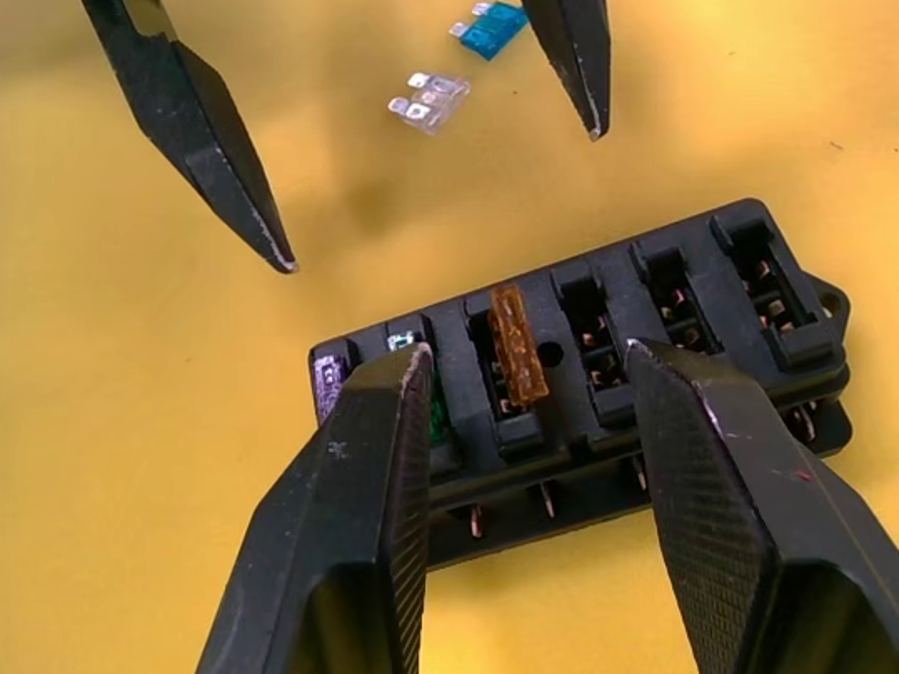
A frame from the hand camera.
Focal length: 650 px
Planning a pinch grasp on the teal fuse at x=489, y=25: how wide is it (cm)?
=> 1.9 cm
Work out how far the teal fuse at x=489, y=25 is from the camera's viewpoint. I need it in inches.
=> 7.4 in
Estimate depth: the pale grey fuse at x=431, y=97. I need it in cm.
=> 18.6 cm
